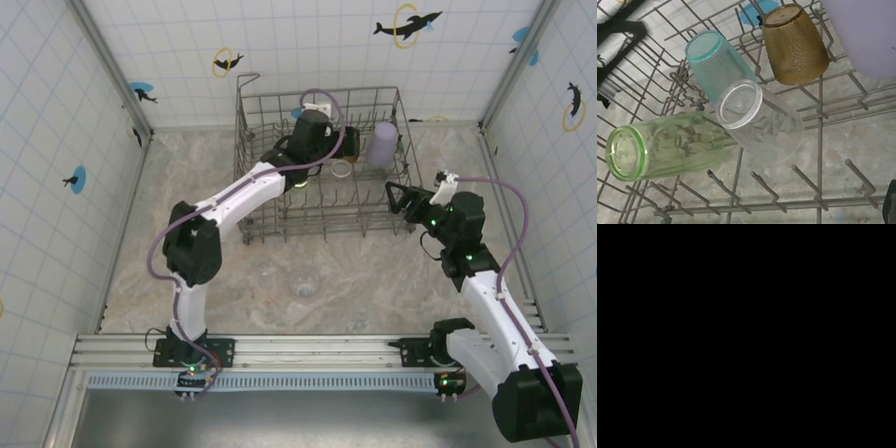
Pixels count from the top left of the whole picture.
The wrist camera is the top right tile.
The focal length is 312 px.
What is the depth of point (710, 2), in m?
0.637
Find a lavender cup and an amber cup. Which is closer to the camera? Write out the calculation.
Lavender cup: pixel (874, 5), depth ≈ 26.7 cm
Amber cup: pixel (794, 44), depth ≈ 35.3 cm
Comparison: 26.7 < 35.3
Closer: lavender cup
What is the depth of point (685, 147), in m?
0.375
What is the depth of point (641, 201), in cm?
52.0
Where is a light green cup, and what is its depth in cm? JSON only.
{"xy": [668, 146], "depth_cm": 35.7}
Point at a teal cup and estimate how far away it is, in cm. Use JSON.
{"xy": [719, 63], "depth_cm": 39.9}
